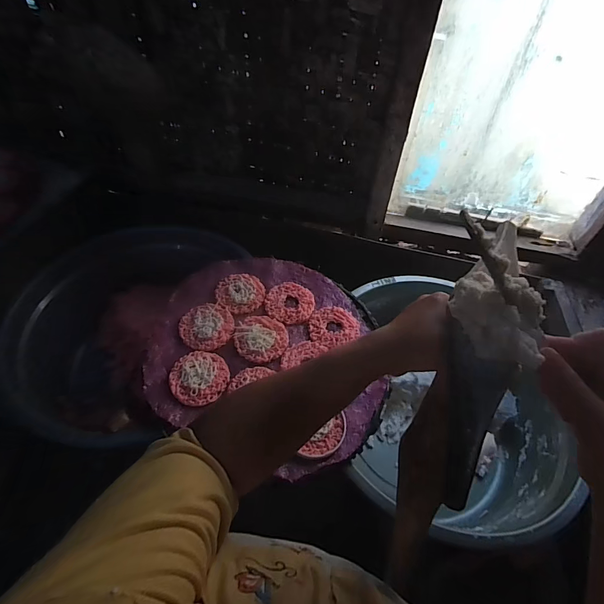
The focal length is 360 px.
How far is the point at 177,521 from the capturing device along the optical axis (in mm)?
234

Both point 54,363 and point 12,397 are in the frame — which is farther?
point 54,363

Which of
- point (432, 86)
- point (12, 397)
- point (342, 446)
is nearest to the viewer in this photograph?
point (342, 446)

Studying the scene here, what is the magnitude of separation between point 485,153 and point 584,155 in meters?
0.467

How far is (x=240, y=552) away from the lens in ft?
0.989

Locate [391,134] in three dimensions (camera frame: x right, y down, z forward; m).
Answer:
(0.165, -0.307, 0.638)

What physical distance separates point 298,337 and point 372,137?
0.461 m

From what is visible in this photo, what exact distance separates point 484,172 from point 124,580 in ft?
7.937

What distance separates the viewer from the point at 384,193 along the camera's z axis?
0.721 metres

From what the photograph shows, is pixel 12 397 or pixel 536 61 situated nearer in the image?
pixel 12 397

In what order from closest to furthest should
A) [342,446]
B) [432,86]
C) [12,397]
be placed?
1. [342,446]
2. [12,397]
3. [432,86]

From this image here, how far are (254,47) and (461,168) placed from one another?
1804mm

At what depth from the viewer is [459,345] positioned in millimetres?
247

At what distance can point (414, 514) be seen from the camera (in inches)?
14.35

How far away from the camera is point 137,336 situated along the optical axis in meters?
0.717

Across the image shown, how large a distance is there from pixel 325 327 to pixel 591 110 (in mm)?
1958

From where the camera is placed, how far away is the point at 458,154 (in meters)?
2.060

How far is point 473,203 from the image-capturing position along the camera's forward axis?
2.193 meters

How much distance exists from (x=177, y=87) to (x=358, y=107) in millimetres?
414

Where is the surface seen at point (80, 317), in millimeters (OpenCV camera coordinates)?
(-424, 27, 697)

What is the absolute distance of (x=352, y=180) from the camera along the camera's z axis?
82.1 centimetres

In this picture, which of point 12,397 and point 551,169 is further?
point 551,169

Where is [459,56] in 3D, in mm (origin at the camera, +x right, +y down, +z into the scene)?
(768, -1194, 1669)
